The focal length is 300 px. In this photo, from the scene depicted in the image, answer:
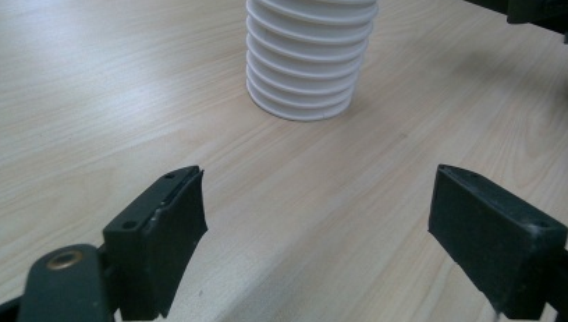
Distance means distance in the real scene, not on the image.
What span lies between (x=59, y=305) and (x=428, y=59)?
35.6cm

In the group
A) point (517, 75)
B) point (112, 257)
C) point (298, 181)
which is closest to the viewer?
point (112, 257)

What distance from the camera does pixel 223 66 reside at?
0.266 meters

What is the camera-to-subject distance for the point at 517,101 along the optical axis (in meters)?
0.282

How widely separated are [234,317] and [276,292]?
2.1 cm

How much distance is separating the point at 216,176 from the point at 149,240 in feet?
0.397

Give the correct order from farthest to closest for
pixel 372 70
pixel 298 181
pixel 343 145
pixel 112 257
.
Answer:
pixel 372 70, pixel 343 145, pixel 298 181, pixel 112 257

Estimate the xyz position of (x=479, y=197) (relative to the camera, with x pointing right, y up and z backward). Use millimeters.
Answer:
(49, -9, -75)

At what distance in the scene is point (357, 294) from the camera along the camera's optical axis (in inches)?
5.65

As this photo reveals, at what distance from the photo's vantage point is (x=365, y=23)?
0.187 m

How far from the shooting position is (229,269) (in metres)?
0.146

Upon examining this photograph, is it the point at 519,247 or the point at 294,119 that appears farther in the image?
the point at 294,119

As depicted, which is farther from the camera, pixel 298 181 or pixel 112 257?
pixel 298 181

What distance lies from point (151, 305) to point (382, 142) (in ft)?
0.622

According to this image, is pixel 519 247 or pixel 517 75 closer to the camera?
pixel 519 247

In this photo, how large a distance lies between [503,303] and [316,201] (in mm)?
115

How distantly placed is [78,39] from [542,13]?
14.71 inches

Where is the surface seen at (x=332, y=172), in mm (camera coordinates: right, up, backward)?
(31, -7, -195)

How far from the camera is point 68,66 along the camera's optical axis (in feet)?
0.794

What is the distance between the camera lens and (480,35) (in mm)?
383

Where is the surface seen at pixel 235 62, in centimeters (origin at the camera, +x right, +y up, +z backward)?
(-4.3, 8.9, -27.3)

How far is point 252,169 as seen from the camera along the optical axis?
190 mm

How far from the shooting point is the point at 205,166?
18.8cm
